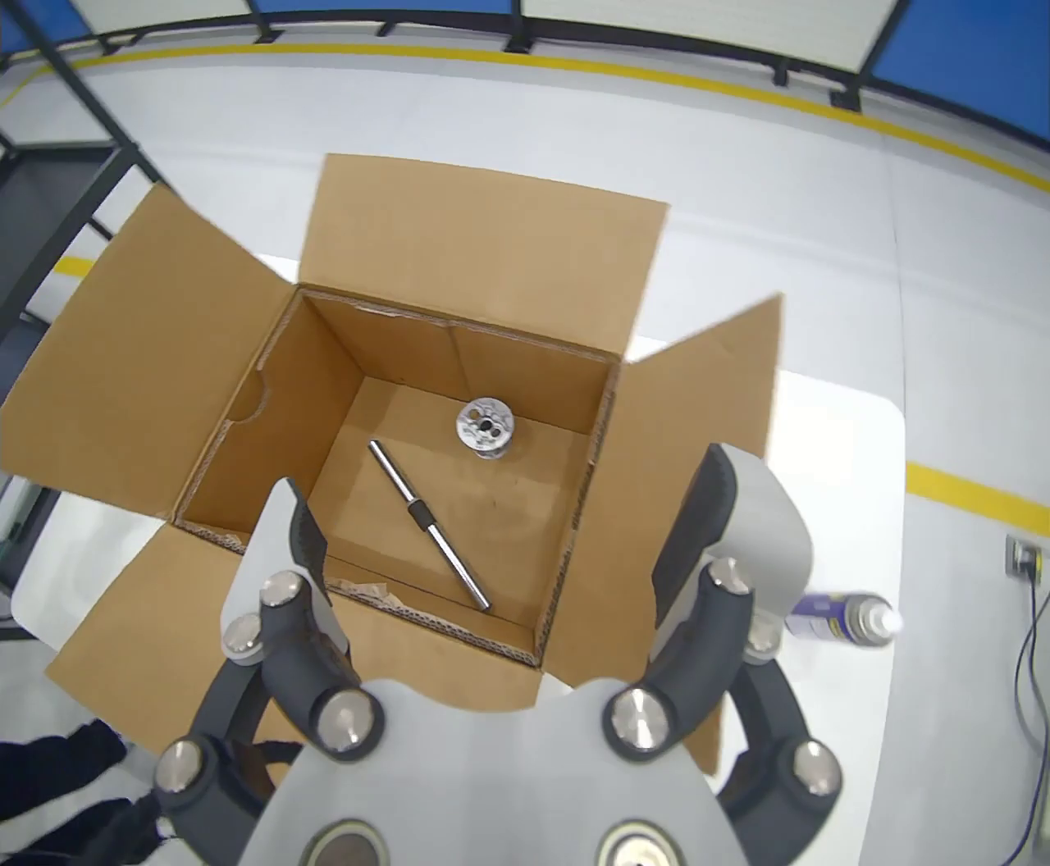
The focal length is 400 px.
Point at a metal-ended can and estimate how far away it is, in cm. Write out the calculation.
Pixel: (486, 419)
Endpoints: (464, 406), (508, 445)
Apparent span = √((508 - 464)² + (445 - 406)²) = 59 px
Actual span ≈ 6.4 cm
Distance from the camera = focal length × actual span / apparent span = 400 × 6.4 / 59 = 43.4 cm
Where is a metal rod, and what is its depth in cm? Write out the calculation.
Pixel: (417, 506)
Endpoints: (369, 441), (489, 608)
Apparent span = √((489 - 369)² + (608 - 441)²) = 206 px
Actual span ≈ 22.2 cm
Distance from the camera = focal length × actual span / apparent span = 400 × 22.2 / 206 = 43.1 cm
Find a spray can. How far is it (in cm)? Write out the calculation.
Pixel: (851, 617)
Endpoints: (841, 641), (847, 592)
Apparent span = √((847 - 841)² + (641 - 592)²) = 49 px
Actual span ≈ 4.0 cm
Distance from the camera = focal length × actual span / apparent span = 400 × 4.0 / 49 = 32.7 cm
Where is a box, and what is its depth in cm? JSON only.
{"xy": [187, 380], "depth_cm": 30.1}
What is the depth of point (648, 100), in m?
1.641
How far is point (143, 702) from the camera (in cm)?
22.8
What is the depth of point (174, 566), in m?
0.273
